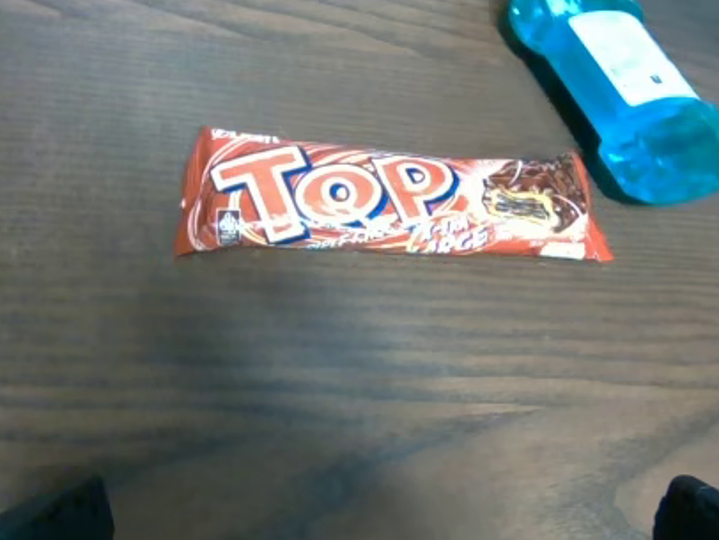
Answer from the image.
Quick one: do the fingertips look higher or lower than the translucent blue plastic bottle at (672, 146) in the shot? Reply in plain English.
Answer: The fingertips are lower in the shot.
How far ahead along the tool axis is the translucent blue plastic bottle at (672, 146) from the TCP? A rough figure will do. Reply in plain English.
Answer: The forward distance from the fingertips along the tool axis to the translucent blue plastic bottle at (672, 146) is 190 millimetres.
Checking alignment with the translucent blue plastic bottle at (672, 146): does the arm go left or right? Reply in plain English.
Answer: The translucent blue plastic bottle at (672, 146) lies to the gripper's right.
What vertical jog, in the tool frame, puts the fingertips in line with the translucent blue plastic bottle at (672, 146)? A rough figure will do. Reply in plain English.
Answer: In the eye-in-hand camera, the up/down gap between the gripper's aim and the translucent blue plastic bottle at (672, 146) is 23 millimetres up.
